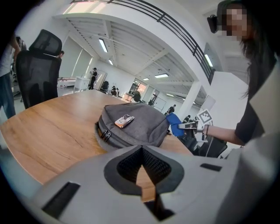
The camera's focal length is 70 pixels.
> farther from camera: the spot at pixel (167, 102) than the backpack @ (131, 127)?
[A] Yes [B] No
A
> Camera-to-spot at pixel (163, 91) range?
[A] 4.63m [B] 1.05m [C] 2.82m [D] 1.72m
A
> What is the distance between the camera and the spot at pixel (106, 99)?
[A] 1.55m [B] 1.02m [C] 2.36m [D] 0.67m
D
> Tell me which of the spot at pixel (115, 119) and the spot at pixel (175, 62) sits nearer to the lens.
[A] the spot at pixel (115, 119) [B] the spot at pixel (175, 62)
A
> how far away is the spot at pixel (106, 60) from the camera in this shot
[A] 7.92m [B] 4.02m
B
> The spot at pixel (133, 86) — depth?
[A] 6.90m [B] 4.73m [C] 10.08m [D] 14.71m
B
> Could you work out the distance between the backpack @ (131, 127) and the spot at pixel (115, 119)?
[A] 0.04m [B] 0.07m
B
